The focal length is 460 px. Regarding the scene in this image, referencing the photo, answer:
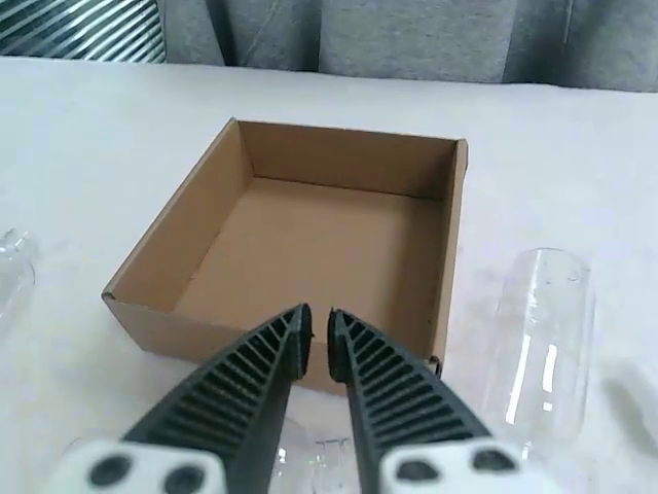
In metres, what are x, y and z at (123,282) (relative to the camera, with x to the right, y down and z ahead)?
(-0.099, 0.016, 0.214)

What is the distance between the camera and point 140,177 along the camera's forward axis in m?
0.342

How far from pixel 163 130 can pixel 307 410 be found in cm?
27.0

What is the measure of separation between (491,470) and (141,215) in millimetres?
293

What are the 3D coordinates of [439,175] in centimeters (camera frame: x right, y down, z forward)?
(6.3, -4.5, 29.1)

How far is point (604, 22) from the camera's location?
0.409 m

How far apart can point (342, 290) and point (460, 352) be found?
2.82 inches

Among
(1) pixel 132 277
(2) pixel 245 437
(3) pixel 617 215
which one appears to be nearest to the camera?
(2) pixel 245 437

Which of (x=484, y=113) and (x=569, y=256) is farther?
(x=484, y=113)

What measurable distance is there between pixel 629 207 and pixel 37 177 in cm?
41.8

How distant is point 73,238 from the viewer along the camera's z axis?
0.300 metres

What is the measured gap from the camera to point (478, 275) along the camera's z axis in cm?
27.3

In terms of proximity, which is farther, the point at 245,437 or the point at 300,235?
the point at 300,235

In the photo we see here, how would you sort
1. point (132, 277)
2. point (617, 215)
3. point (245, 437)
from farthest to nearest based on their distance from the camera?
point (617, 215)
point (132, 277)
point (245, 437)

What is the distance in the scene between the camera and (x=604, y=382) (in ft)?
0.749

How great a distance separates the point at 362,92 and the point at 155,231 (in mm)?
252

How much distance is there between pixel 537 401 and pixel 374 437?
16.9 centimetres

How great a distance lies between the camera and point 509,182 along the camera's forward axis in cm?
32.7

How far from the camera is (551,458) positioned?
207mm

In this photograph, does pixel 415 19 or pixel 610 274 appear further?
pixel 415 19

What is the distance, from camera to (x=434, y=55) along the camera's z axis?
0.418 meters

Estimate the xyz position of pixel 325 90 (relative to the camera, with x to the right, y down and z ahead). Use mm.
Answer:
(-12, -143, 422)

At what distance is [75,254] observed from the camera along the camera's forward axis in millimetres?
290
